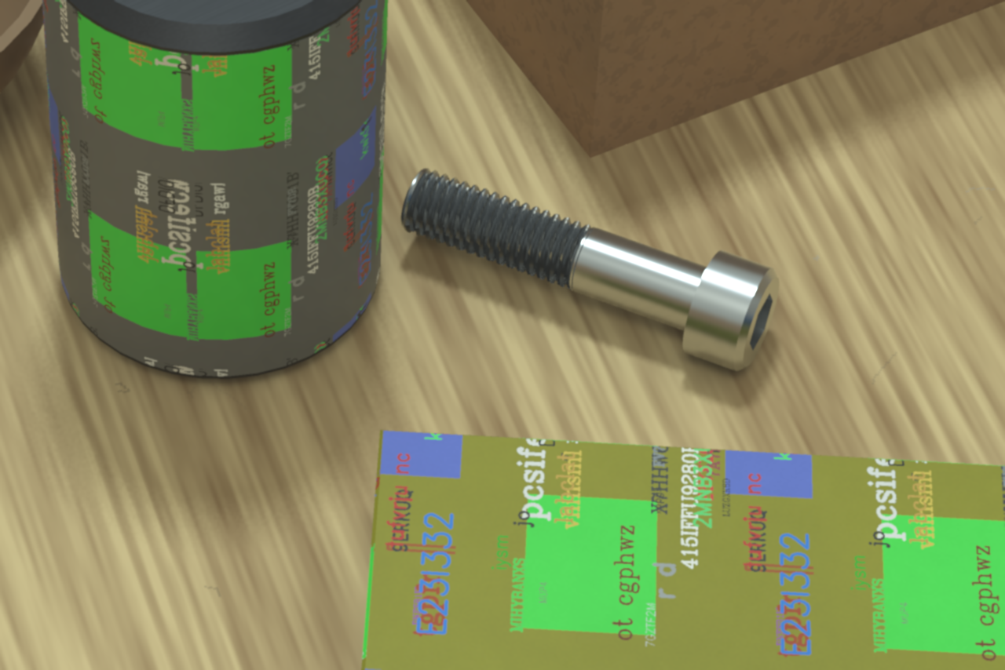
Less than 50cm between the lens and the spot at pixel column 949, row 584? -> no
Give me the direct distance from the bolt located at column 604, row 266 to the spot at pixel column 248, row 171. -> 9.8cm
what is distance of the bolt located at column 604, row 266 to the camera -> 88.3cm
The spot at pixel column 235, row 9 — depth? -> 80.1cm
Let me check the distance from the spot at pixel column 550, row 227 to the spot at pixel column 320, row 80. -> 9.2cm
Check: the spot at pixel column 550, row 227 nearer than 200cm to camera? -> yes
